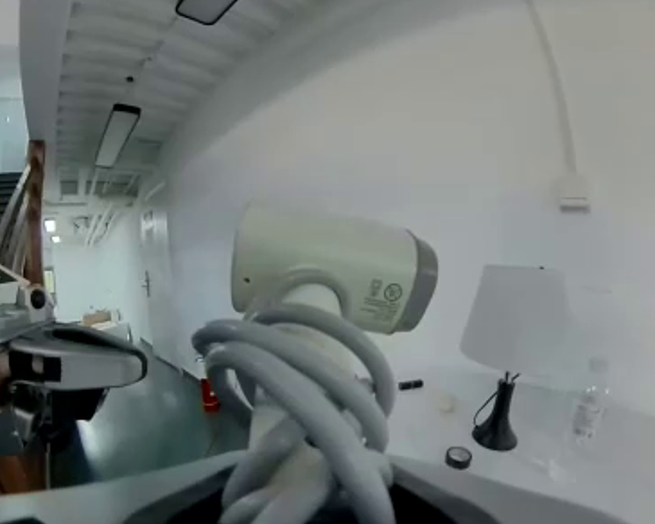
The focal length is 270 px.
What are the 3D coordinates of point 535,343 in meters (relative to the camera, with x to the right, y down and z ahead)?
(0.342, 0.117, 0.367)

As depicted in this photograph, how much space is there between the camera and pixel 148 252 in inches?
130.73

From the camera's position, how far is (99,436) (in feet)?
4.52

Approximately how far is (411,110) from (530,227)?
61.8 centimetres

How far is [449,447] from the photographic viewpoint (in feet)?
1.47

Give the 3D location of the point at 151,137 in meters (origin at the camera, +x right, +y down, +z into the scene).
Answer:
(-2.044, -1.568, 2.889)

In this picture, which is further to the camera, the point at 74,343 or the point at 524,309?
the point at 524,309

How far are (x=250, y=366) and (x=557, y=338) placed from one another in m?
0.50

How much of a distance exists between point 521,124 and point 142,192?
4330mm

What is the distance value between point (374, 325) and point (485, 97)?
1051 millimetres

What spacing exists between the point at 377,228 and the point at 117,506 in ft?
0.55

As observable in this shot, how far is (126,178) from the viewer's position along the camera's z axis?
3.64m

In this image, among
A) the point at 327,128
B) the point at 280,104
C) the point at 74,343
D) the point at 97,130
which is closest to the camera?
the point at 74,343

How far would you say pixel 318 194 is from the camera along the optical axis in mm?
1326

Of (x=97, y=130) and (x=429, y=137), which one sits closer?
(x=429, y=137)

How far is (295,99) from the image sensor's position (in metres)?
1.47

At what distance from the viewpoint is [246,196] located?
5.727 ft

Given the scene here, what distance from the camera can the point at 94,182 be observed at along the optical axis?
3.15m

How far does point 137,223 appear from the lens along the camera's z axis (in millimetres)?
3748

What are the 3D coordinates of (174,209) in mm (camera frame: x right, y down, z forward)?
(-1545, -591, 2623)

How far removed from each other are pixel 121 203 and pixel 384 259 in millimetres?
5139

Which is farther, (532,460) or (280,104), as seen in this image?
(280,104)

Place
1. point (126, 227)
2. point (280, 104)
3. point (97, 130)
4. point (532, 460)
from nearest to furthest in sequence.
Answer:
point (532, 460) → point (280, 104) → point (97, 130) → point (126, 227)
